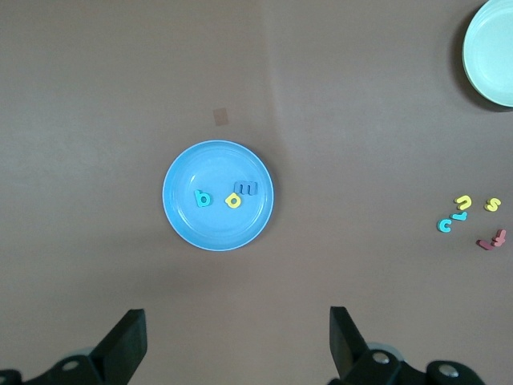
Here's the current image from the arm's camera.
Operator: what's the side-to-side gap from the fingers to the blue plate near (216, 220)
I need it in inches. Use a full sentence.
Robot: For the fingers to line up with the blue plate near (216, 220), the hand should shift 2.7 in left.
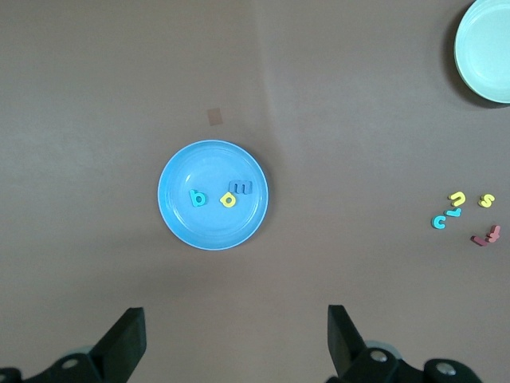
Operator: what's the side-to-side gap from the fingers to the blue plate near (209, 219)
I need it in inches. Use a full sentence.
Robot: For the fingers to line up with the blue plate near (209, 219), the hand should shift 3.1 in left.
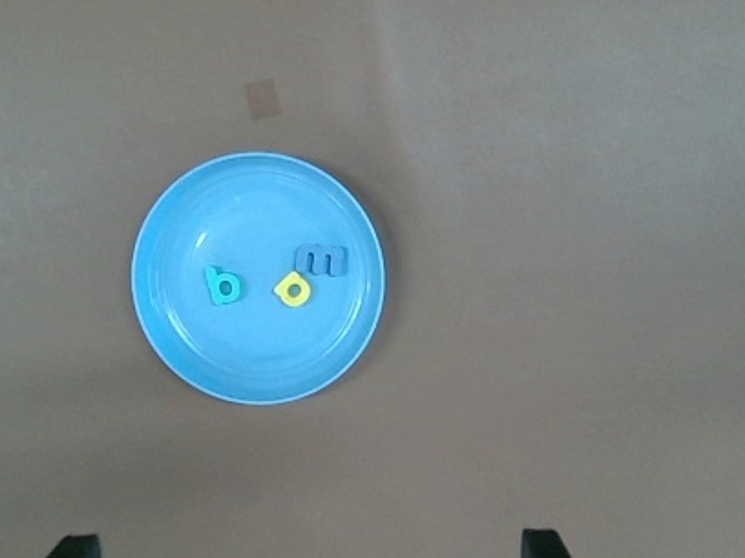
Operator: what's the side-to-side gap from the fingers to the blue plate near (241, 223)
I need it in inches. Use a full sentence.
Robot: For the fingers to line up with the blue plate near (241, 223), the hand should shift 3.3 in left.
